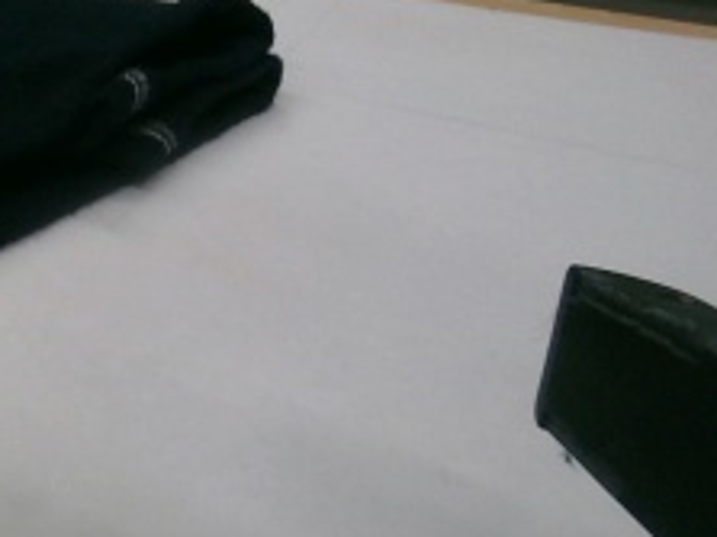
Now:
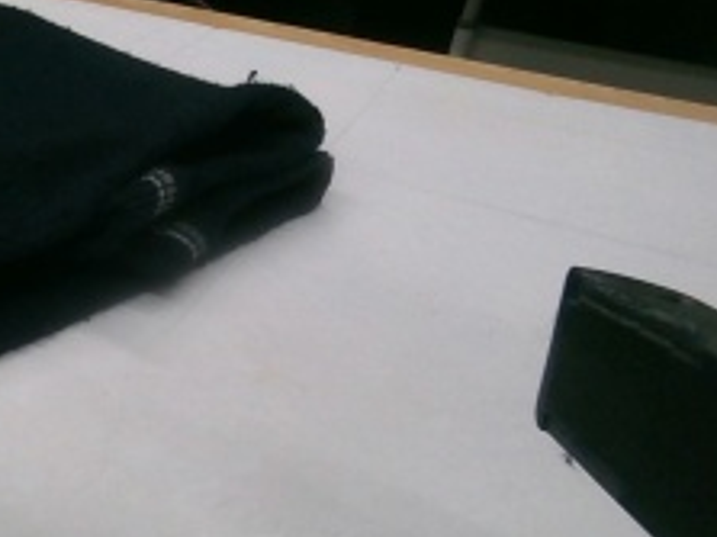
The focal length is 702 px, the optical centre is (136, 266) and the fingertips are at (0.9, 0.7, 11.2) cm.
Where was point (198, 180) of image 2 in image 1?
[167, 82]
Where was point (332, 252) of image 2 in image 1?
[290, 148]
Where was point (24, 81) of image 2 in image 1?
out of view
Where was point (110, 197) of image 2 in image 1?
[93, 94]
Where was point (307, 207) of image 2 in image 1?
[261, 106]
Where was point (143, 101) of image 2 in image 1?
[104, 19]
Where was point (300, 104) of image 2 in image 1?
[250, 10]
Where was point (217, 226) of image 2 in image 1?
[185, 124]
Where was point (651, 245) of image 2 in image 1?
[598, 147]
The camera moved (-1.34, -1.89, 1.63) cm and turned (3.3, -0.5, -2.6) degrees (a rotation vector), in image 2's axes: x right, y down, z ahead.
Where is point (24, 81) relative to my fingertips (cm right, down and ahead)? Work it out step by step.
In image 1: out of view, so can't triangulate
Depth by eye ≈ 31.2 cm
Right of the camera = (x - centre x) * depth / focal length = (24 - 136) * 31.2 / 702 = -5.0 cm
Down from the camera = (y - centre y) * depth / focal length = (81 - 266) * 31.2 / 702 = -8.2 cm
From the fingertips = (right, down, depth) - fingertips = (-5.0, -8.2, 31.2) - (0.9, 0.7, 11.2) = (-5.9, -8.9, 20.0) cm
Between the fingers? no
